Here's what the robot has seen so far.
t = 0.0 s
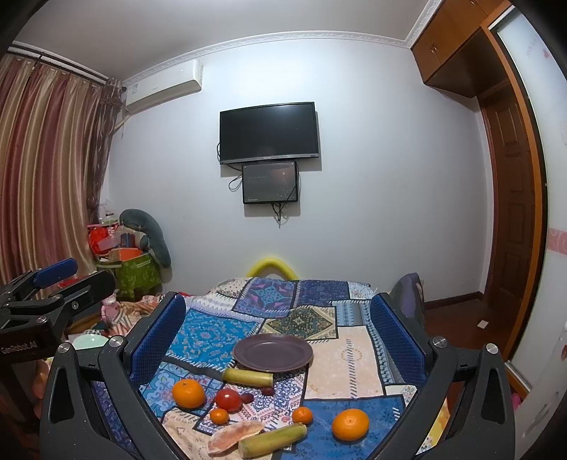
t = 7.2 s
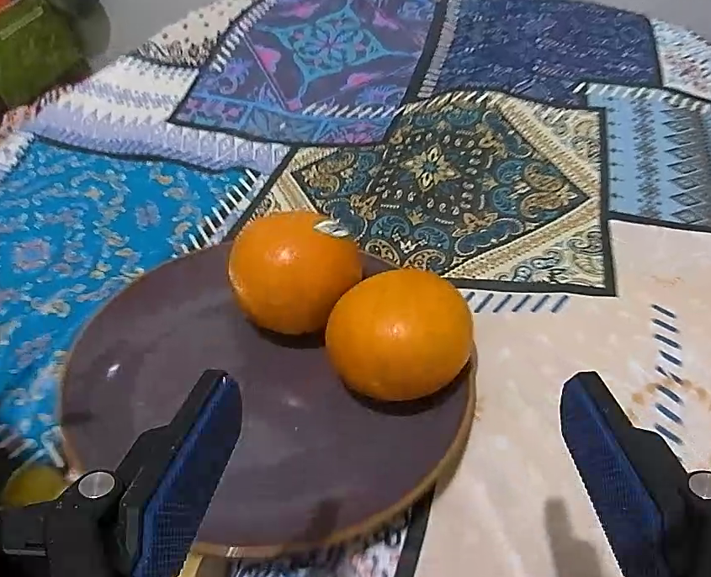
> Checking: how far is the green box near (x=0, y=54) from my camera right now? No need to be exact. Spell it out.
one hundred nine centimetres
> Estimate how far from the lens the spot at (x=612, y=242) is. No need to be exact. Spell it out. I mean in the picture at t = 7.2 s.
twenty-nine centimetres
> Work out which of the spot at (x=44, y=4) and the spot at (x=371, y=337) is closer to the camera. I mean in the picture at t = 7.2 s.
the spot at (x=371, y=337)
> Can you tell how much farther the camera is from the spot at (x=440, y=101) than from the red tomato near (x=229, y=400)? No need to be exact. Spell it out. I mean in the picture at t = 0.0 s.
ninety-eight centimetres
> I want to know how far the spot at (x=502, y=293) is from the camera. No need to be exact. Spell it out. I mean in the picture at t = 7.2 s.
twenty-seven centimetres
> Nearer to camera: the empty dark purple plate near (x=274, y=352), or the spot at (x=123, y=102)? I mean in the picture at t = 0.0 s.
the empty dark purple plate near (x=274, y=352)
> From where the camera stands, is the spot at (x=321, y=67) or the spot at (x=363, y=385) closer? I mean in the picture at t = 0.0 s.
the spot at (x=363, y=385)
